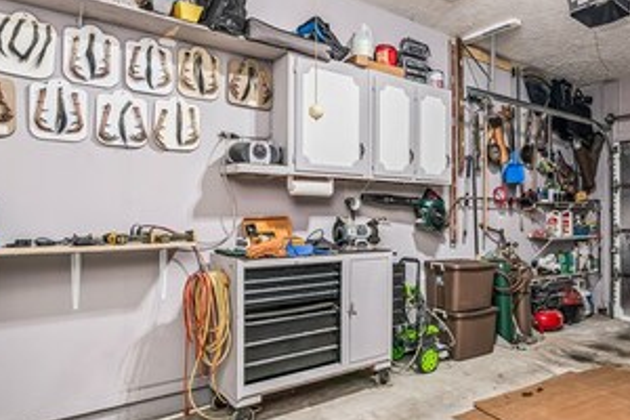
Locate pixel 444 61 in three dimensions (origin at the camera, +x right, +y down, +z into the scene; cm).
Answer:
(136, -152, 466)

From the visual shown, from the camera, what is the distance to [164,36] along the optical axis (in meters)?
3.39

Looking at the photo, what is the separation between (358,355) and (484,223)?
2262 millimetres

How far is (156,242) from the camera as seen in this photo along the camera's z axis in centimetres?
308

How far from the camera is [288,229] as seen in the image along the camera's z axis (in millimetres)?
3733

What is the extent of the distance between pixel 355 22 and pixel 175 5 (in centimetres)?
157

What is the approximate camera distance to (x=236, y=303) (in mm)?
3111

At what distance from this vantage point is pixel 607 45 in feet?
14.3

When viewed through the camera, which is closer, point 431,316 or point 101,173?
point 101,173

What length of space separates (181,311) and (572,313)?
4.24 m

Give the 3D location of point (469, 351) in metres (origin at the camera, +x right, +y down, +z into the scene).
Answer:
(1.43, 1.30, 4.12)

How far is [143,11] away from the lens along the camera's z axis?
304cm

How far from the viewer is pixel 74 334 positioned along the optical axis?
10.6 ft

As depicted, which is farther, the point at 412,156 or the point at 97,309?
the point at 412,156

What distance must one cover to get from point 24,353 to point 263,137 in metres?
1.87

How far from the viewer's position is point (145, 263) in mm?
3425

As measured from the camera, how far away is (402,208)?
4.39 m

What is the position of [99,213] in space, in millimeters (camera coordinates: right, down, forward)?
(-1183, 14, 3279)

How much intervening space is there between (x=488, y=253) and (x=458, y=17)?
2.46 metres

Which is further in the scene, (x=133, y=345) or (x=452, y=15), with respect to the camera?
(x=452, y=15)

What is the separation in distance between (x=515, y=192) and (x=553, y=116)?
3.89 feet
